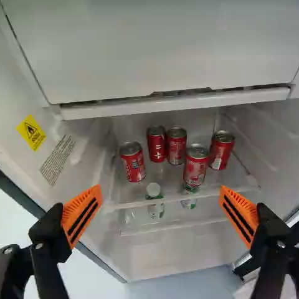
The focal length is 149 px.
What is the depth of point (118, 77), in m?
0.17
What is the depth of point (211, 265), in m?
0.59
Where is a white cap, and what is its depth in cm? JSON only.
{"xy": [154, 191], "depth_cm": 42.6}
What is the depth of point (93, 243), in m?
0.29
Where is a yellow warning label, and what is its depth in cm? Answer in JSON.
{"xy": [32, 132], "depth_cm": 16.5}
